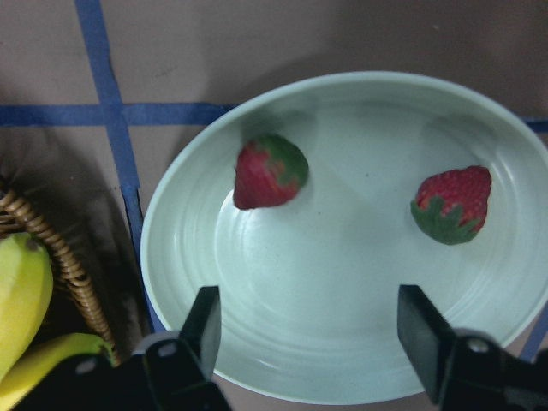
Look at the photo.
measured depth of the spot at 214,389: 82 millimetres
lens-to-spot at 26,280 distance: 155 millimetres
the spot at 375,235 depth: 201 millimetres
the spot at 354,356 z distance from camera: 246 millimetres
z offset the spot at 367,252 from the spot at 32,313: 46 millimetres
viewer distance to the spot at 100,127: 179 millimetres
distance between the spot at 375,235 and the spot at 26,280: 154 millimetres
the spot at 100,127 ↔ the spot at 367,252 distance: 142 millimetres
